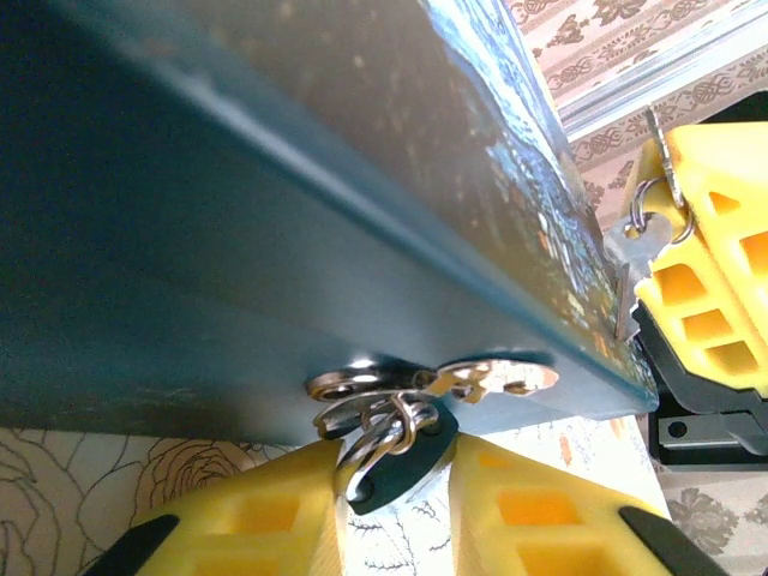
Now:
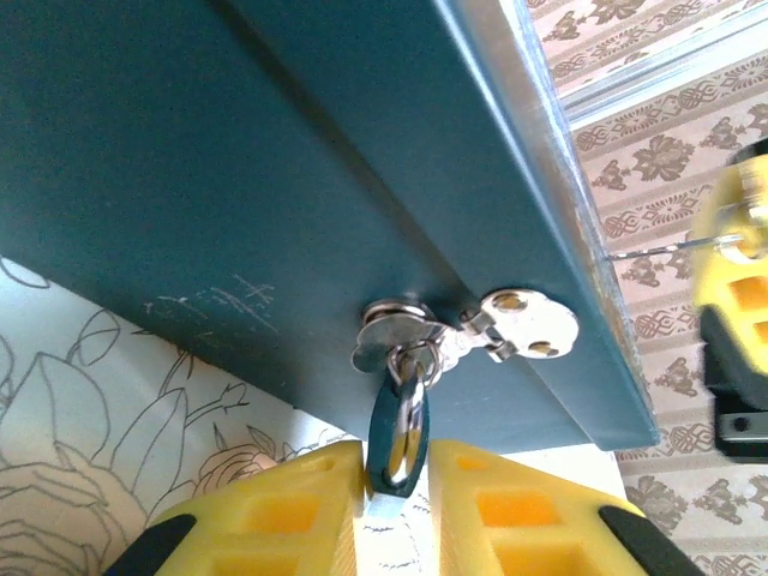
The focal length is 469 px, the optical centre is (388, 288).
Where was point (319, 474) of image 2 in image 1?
moved
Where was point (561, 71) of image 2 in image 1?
[568, 76]
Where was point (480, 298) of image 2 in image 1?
moved
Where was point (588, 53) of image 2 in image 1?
[595, 55]
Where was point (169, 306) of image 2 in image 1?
moved
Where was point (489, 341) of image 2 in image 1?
moved
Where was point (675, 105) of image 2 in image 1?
[689, 100]
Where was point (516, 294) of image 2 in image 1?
moved
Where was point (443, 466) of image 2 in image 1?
moved
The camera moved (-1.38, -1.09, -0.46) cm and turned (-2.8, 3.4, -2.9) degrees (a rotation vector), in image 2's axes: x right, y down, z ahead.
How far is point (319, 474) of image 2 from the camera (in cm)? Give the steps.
Same point in image 1: it moved, so can't triangulate
Depth ~ 7.5 cm
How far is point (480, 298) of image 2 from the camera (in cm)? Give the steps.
Same point in image 1: it moved, so can't triangulate
Depth ~ 7.1 cm
